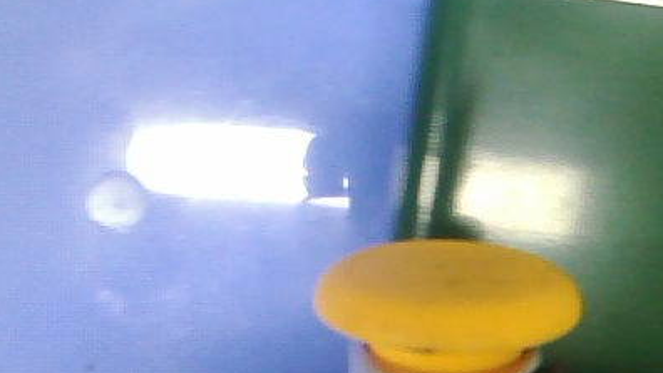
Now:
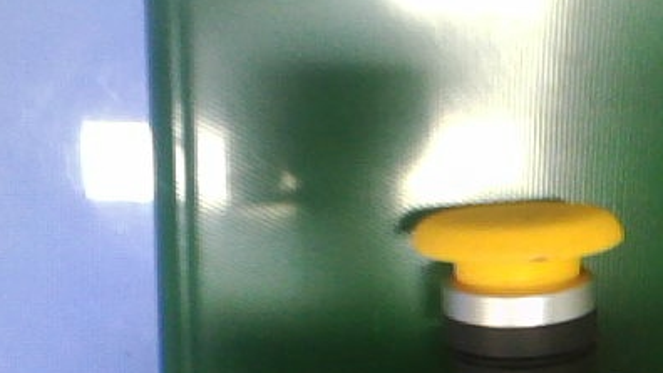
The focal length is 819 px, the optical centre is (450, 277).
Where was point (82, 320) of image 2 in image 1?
[264, 304]
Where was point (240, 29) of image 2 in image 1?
[523, 45]
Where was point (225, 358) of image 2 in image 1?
hidden
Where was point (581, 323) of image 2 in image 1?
moved
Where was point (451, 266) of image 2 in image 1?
moved
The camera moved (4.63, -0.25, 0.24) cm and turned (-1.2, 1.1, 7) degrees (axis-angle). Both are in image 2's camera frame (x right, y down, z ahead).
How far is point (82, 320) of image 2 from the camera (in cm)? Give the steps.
In image 1: (264, 304)
Lens distortion: small
Without the rotation = (264, 304) rotated by (1.2, -1.1, -7) degrees = (251, 310)
Shift in x = 251 − 82 = 169 px
Pixels from centre = 251 − 450 = -199 px
Depth = (focal length × move right − pixels from centre × move ahead) / shift = (819 × 4.63 − (-199) × 0.24) / 169 = (3791.97 − (-47.76)) / 169 = 3839.73 / 169 = 22.7 cm
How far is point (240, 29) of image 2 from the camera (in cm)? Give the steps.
In image 1: (523, 45)
Lens distortion: small
Without the rotation = (523, 45) rotated by (1.2, -1.1, -7) degrees = (478, 20)
Shift in x = 478 − 240 = 238 px
Pixels from centre = 478 − 450 = 28 px
Depth = (focal length × move right − pixels from centre × move ahead) / shift = (819 × 4.63 − 28 × 0.24) / 238 = (3791.97 − 6.72) / 238 = 3785.25 / 238 = 15.9 cm
